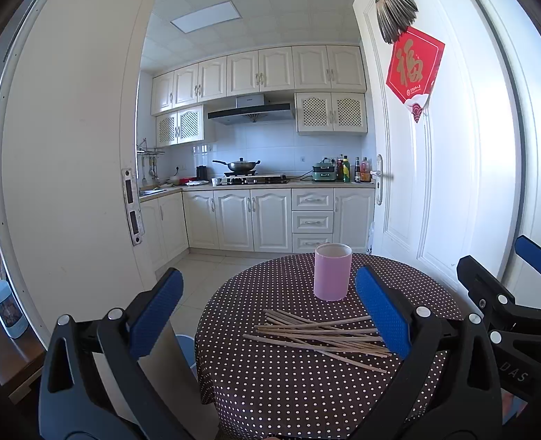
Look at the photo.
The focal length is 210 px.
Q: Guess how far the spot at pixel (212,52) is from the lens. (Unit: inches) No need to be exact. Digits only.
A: 70
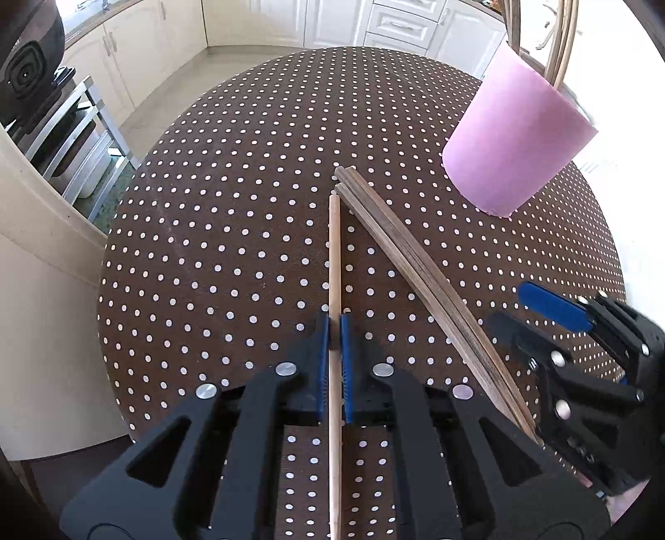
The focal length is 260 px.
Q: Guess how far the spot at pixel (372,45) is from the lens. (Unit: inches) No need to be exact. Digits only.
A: 48
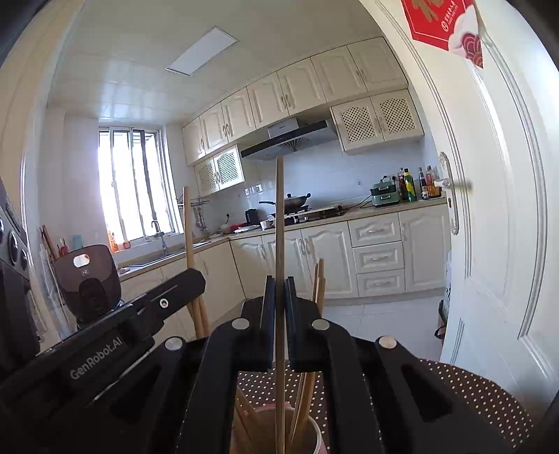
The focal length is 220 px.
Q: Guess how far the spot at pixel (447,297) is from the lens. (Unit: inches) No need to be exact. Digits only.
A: 35
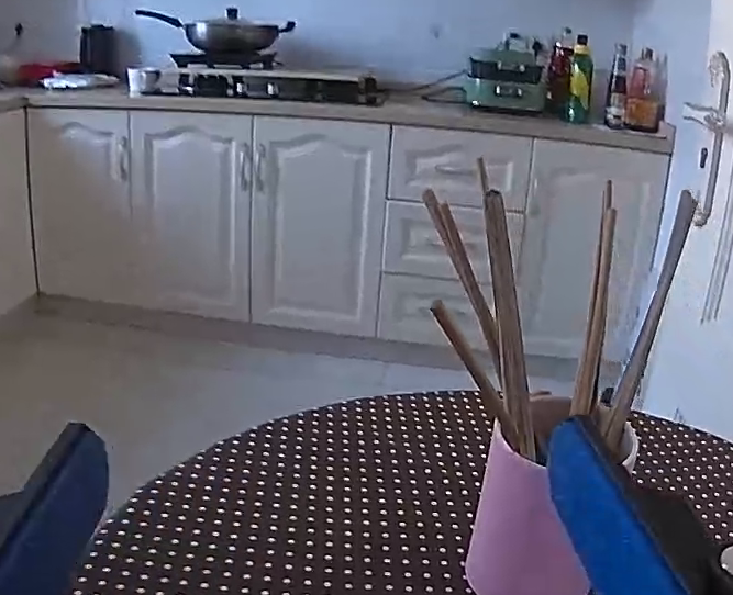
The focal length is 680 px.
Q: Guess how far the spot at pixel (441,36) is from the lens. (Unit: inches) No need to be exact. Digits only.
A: 87
